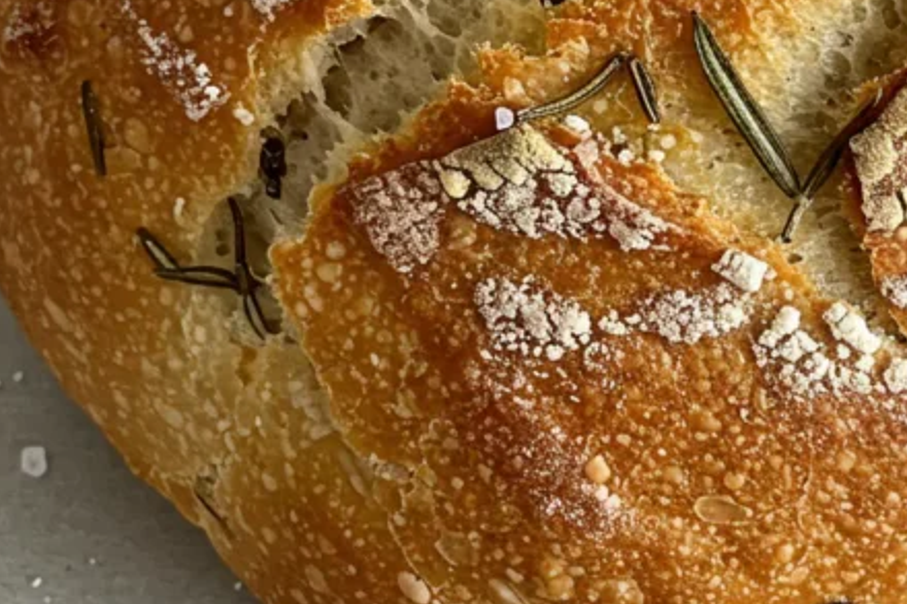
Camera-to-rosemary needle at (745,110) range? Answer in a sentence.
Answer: Measured from the camera, the rosemary needle at (745,110) is 0.36 m away.
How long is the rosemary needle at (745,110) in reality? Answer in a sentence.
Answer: Measured end to end, the rosemary needle at (745,110) is approximately 0.03 m.
